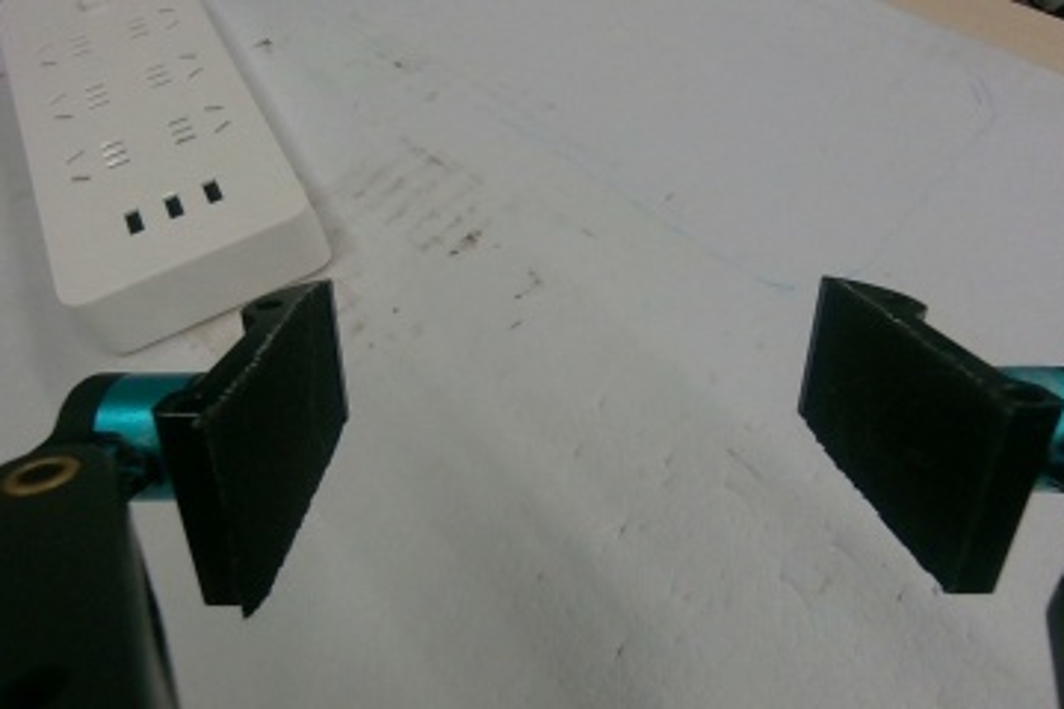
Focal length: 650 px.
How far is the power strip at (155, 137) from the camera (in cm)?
23.4
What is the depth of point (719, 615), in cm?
17.3
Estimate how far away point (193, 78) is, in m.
0.267
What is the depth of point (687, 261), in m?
0.241
